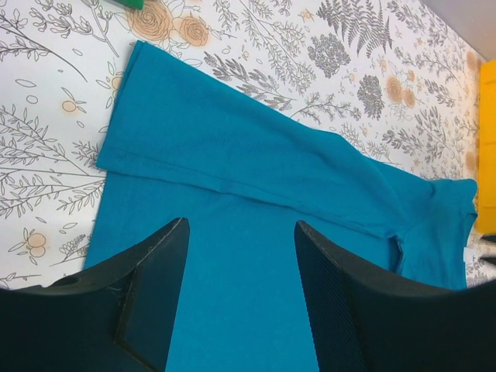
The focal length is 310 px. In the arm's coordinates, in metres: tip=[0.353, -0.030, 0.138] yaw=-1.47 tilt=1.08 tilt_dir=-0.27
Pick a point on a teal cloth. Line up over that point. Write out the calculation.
Teal cloth: pixel (194, 150)
Going straight down, the gripper lands at: (159, 221)
Error right in the image ≈ 0.027 m
Error up in the image ≈ 0.062 m
Image right, in the arm's axes = (cos(yaw), sin(yaw)) = (cos(-1.47), sin(-1.47)) = (0.101, -0.995)
Image up, in the arm's axes = (-sin(yaw), cos(yaw)) = (0.995, 0.101)
Move = error right * image right + error up * image up = 0.027 * (0.101, -0.995) + 0.062 * (0.995, 0.101) = (0.064, -0.021) m
New position = tip + move = (0.353, -0.030) + (0.064, -0.021) = (0.417, -0.051) m
Length of the move = sqrt(0.064^2 + (-0.021)^2) = 0.067 m
Lined up to begin with (within 0.02 m)? 0.067 >= 0.02, so no
